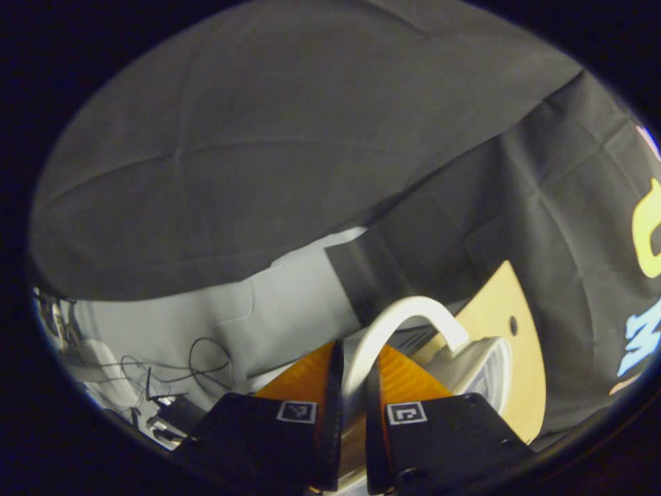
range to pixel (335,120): 15.6 inches.
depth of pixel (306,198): 25.1 inches.
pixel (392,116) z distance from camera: 16.7 inches.
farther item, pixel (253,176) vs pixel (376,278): Pixel (376,278).
